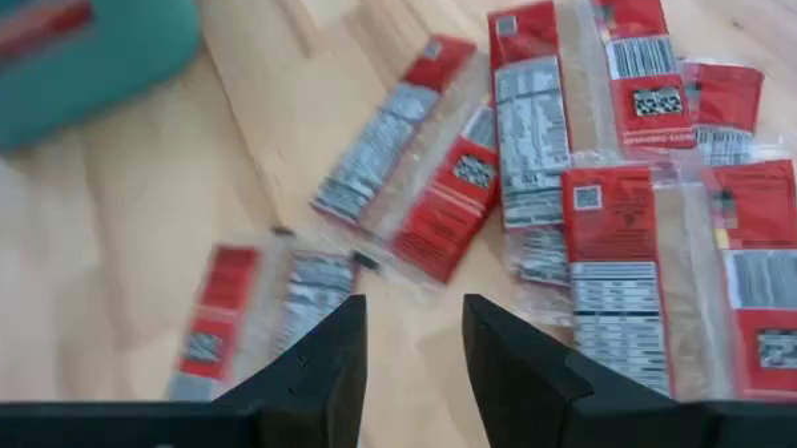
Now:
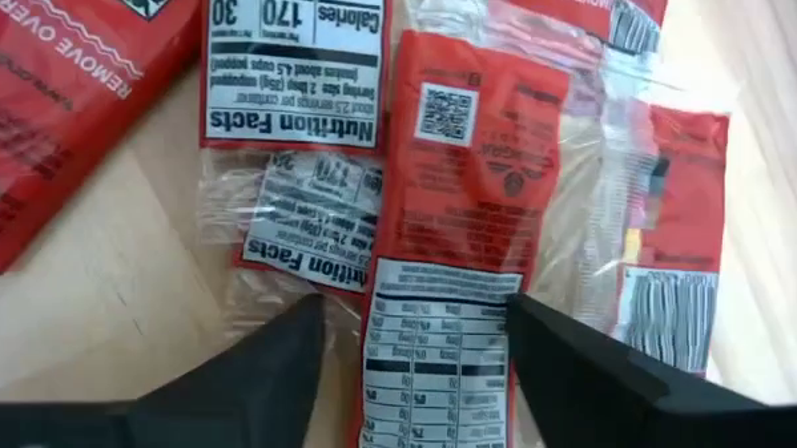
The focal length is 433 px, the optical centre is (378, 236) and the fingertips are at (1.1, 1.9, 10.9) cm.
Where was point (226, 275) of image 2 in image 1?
[519, 286]
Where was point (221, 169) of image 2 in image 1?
[513, 240]
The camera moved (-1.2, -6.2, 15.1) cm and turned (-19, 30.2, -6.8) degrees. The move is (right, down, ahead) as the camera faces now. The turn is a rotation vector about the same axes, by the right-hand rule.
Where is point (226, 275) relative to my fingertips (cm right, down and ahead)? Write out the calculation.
Same point in image 1: (519, 286)
Lens distortion: small
With the camera's turn undone = (519, 286) rotated by (19, -30.2, 6.8) degrees = (285, 141)
Parallax in y = 141 - 275 = -134 px
Pixels from centre = 141 - 236 = -95 px
Depth = (focal length * move down - pixels from centre * move ahead) / parallax = (433 * (-6.2) - (-95) * 15.1) / (-134) = (-2684.6 - (-1434.5)) / (-134) = -1250.1 / (-134) = 9.3 cm
Right of the camera = (x - centre x) * depth / focal length = (226 - 378) * 9.3 / 433 = -3.3 cm
Down from the camera = (y - centre y) * depth / focal length = (275 - 236) * 9.3 / 433 = 0.8 cm
From the fingertips = (right, down, depth) - fingertips = (-3.3, 0.8, 9.3) - (1.1, 1.9, 10.9) = (-4.4, -1.1, -1.6) cm
Would the fingertips close on that exact spot? maybe
